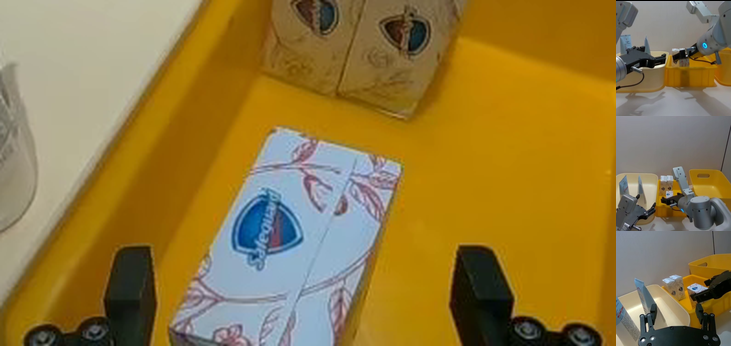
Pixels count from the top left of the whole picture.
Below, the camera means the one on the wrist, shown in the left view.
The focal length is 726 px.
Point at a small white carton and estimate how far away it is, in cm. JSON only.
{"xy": [284, 263], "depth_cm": 16.2}
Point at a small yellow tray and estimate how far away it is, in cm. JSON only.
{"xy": [589, 162], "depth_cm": 30.9}
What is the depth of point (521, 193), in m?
0.30
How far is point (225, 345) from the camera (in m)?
0.15
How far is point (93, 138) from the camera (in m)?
0.31
